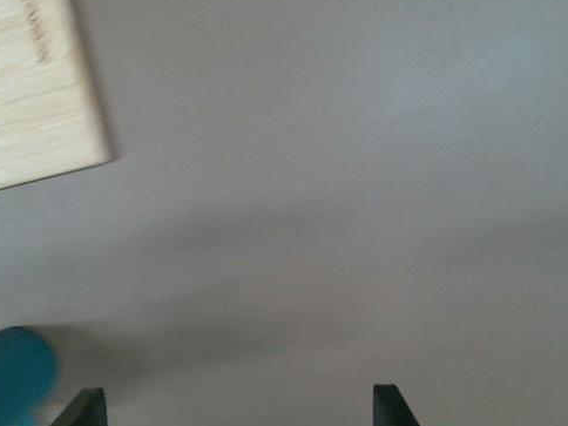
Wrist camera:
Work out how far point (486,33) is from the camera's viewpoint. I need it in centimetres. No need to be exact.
35

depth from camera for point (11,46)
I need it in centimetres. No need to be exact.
36

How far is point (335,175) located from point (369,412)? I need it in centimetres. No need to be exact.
21

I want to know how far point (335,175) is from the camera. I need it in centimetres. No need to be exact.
37

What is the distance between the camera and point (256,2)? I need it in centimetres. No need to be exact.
36

